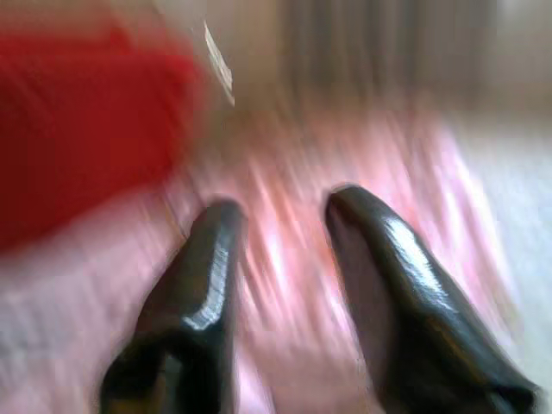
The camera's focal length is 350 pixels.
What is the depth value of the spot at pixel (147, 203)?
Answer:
30.5 in
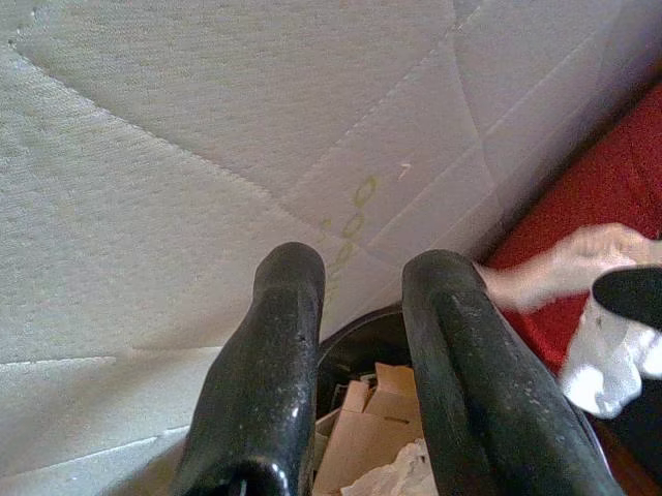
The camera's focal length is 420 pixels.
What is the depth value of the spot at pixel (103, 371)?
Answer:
8.4 in
